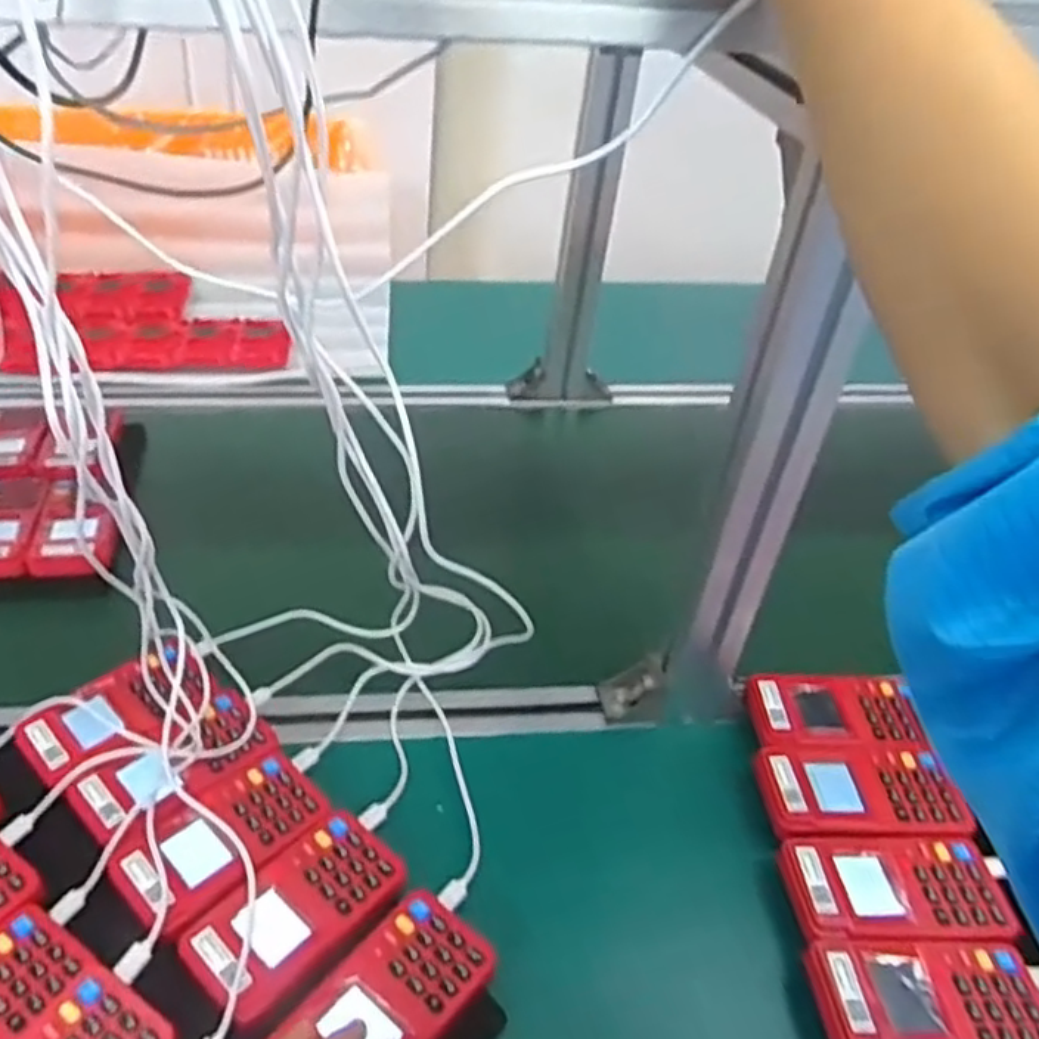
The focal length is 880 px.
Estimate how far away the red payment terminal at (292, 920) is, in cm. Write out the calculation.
Endpoints: (206, 999), (377, 837)
True size ≈ 12.8 cm
Size in pixels = √((377 - 206)² + (999 - 837)²) = 236 px
Depth = focal length · true size / size in pixels = 880 · 12.8 / 236 = 47.7 cm
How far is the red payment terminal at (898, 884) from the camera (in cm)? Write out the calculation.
Endpoints: (785, 888), (1005, 890)
True size ≈ 12.7 cm
Size in pixels = √((1005 - 785)² + (890 - 888)²) = 220 px
Depth = focal length · true size / size in pixels = 880 · 12.7 / 220 = 50.8 cm
